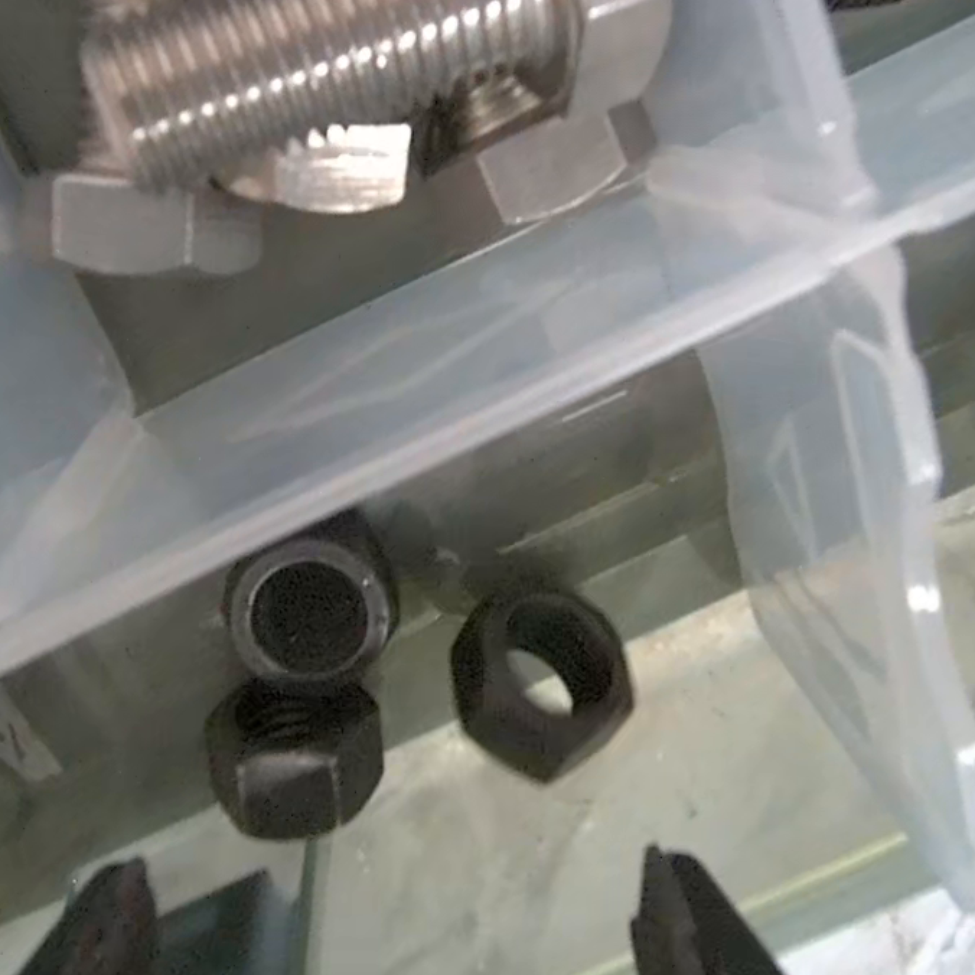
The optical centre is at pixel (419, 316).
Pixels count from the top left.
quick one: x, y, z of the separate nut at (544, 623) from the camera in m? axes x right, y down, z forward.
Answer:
0.019, 0.032, 0.133
